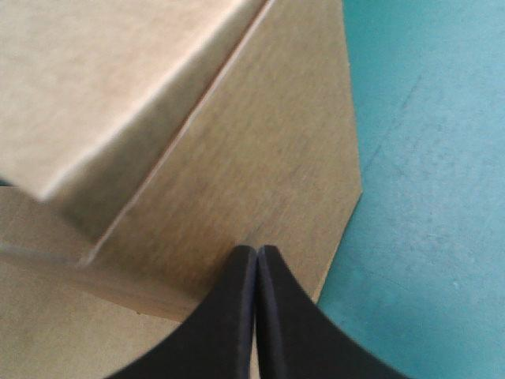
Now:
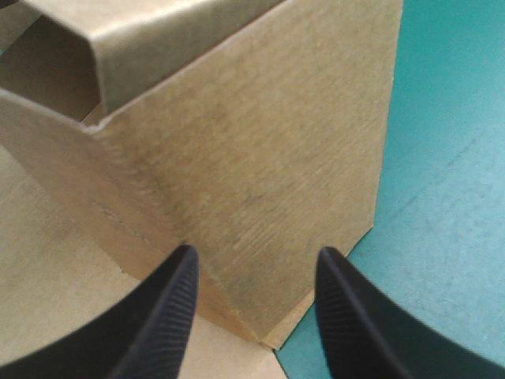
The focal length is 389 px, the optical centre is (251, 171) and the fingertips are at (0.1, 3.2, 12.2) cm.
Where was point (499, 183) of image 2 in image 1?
[452, 113]
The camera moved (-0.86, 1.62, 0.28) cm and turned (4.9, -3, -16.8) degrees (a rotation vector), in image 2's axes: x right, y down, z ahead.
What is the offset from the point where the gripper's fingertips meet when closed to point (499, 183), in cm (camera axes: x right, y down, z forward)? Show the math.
Same point in image 1: (452, 113)
Lens distortion: small
Without the rotation = (452, 113) rotated by (-4.9, 3, 16.8) degrees = (481, 210)
Parallax in y = 210 - 183 = 27 px
Pixels from centre = 210 - 171 = 39 px
Depth = (focal length * move down - pixels from centre * move ahead) / parallax = (389 * 1.62 - 39 * 0.28) / 27 = (630.18 - 10.92) / 27 = 619.26 / 27 = 22.9 cm
Right of the camera = (x - centre x) * depth / focal length = (499 - 251) * 22.9 / 389 = 14.6 cm
Down from the camera = (y - centre y) * depth / focal length = (183 - 171) * 22.9 / 389 = 0.7 cm
From the fingertips = (right, down, depth) - fingertips = (14.6, 0.7, 22.9) - (0.1, 3.2, 12.2) = (14.5, -2.5, 10.7) cm
Between the fingers? no
